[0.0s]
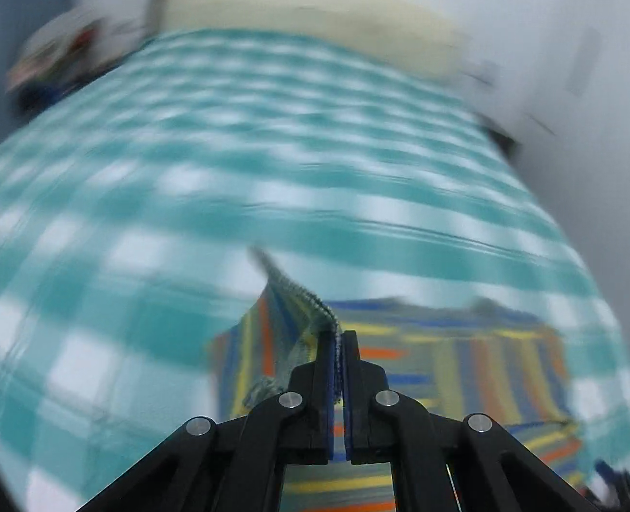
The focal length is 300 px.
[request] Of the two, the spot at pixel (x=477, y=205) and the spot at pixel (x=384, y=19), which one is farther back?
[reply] the spot at pixel (x=384, y=19)
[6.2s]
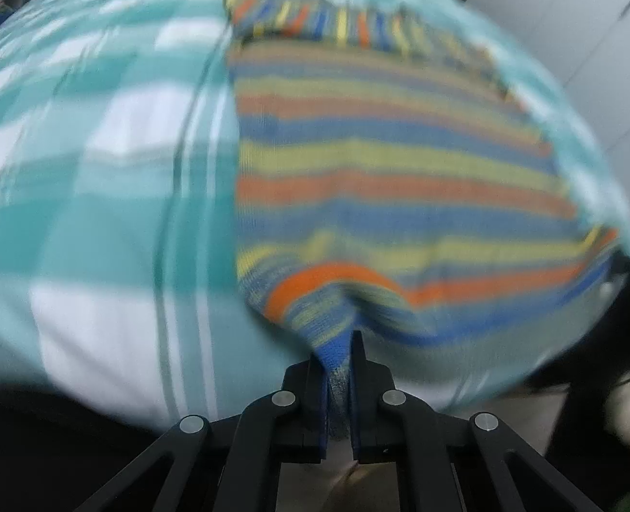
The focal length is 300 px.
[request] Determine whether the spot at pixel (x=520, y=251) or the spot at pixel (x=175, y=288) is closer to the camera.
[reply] the spot at pixel (x=175, y=288)
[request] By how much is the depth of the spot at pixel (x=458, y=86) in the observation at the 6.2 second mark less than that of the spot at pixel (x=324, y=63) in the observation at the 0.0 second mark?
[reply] 0.804m
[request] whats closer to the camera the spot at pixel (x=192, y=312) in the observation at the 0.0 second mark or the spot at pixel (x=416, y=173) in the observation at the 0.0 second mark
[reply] the spot at pixel (x=192, y=312) in the observation at the 0.0 second mark
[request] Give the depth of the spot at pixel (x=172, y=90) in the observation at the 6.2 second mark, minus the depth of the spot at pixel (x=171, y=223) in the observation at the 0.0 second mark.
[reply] -0.184m
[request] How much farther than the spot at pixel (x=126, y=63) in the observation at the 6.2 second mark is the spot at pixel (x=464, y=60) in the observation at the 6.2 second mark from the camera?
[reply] 0.122m
